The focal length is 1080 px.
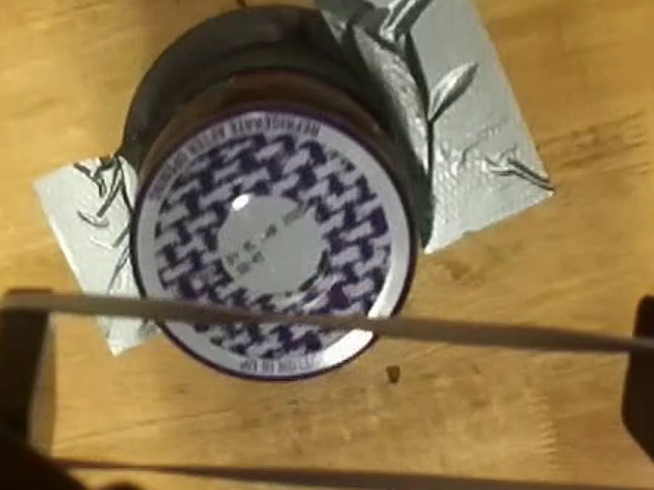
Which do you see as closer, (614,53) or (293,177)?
(293,177)

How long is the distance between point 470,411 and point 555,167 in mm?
93

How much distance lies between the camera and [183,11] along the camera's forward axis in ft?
1.217

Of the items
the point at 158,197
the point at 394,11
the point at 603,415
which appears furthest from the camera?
the point at 603,415

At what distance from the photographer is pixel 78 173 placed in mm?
381

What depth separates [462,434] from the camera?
16.23 inches

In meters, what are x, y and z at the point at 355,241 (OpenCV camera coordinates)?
(0.006, -0.001, 0.256)

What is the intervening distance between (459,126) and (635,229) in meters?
0.070

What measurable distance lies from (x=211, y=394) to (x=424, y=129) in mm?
125

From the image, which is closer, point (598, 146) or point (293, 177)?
point (293, 177)

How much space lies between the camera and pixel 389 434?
412 millimetres

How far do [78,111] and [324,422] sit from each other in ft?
0.479

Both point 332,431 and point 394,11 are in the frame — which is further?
point 332,431

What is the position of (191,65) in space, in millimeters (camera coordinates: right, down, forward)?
(-46, -61, 361)

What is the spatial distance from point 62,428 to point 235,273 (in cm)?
17.8

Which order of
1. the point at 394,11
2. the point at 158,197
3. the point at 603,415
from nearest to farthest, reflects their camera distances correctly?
the point at 158,197, the point at 394,11, the point at 603,415

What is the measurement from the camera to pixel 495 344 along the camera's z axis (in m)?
0.402

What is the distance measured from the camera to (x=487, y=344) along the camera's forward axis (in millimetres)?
402

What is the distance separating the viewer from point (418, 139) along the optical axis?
15.11 inches

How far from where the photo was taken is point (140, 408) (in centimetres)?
40.5

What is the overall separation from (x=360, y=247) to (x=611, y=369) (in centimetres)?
18.0

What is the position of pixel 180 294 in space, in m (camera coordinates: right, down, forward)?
(-0.035, 0.012, 0.258)

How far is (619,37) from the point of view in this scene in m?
0.381
